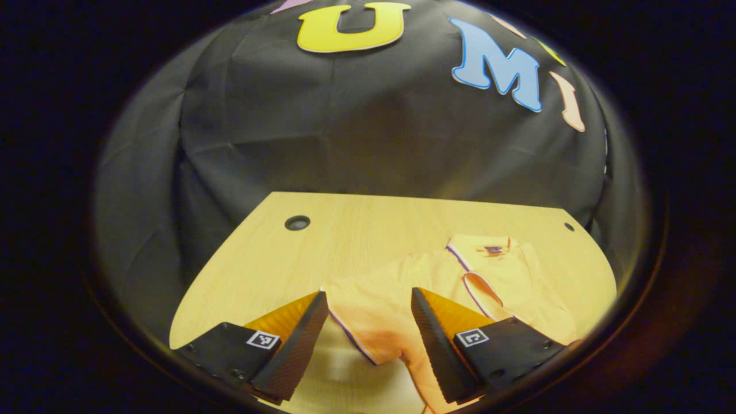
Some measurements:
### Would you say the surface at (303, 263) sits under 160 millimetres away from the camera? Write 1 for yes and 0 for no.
0

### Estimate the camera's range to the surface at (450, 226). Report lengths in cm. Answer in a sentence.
The depth of the surface at (450, 226) is 40.0 centimetres.

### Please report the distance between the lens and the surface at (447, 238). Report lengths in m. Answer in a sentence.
The surface at (447, 238) lies at roughly 0.359 metres from the camera.

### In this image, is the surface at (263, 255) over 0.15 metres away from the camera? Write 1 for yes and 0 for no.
1

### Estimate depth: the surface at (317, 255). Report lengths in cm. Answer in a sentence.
The z-distance from the camera to the surface at (317, 255) is 30.0 centimetres.

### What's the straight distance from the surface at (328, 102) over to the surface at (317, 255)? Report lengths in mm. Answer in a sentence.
From the surface at (328, 102) to the surface at (317, 255) it is 387 millimetres.

